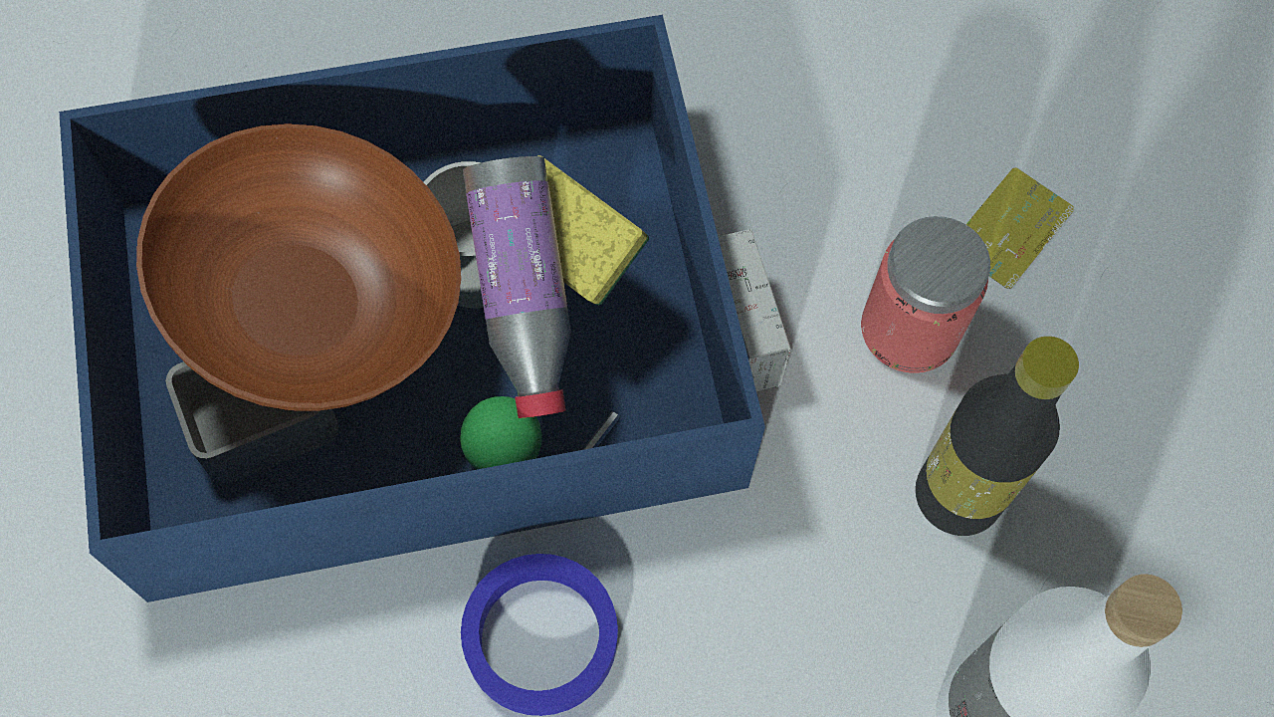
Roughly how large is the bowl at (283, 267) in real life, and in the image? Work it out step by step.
Real span ≈ 19.6 cm
Edges: (136, 267), (460, 267)
Apparent span = 460 - 136 = 324 px
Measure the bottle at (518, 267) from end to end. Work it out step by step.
Real span ≈ 15.6 cm
Edges: (502, 160), (542, 414)
Apparent span = sqrt((542 - 502)^2 + (414 - 160)^2) = 257 px
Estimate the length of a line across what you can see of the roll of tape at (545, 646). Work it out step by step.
Real span ≈ 10.1 cm
Edges: (504, 562), (575, 705)
Apparent span = sqrt((575 - 504)^2 + (705 - 562)^2) = 160 px
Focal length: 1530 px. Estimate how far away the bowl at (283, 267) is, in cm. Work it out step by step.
Distance = focal length * real span / apparent span = 1530 * 19.6 / 324 = 92.6 cm
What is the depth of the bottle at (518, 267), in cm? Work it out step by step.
Distance = focal length * real span / apparent span = 1530 * 15.6 / 257 = 92.9 cm
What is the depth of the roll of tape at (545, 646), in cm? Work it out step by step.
Distance = focal length * real span / apparent span = 1530 * 10.1 / 160 = 96.6 cm
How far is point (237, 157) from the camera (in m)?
0.976
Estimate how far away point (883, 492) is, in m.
1.029
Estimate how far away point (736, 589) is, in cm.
100.2
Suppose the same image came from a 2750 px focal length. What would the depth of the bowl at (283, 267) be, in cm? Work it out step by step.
Distance = focal length * real span / apparent span = 2750 * 19.6 / 324 = 166.4 cm
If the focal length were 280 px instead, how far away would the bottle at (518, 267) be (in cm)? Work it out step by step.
Distance = focal length * real span / apparent span = 280 * 15.6 / 257 = 17.0 cm
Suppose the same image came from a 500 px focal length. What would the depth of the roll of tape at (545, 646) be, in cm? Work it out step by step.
Distance = focal length * real span / apparent span = 500 * 10.1 / 160 = 31.6 cm
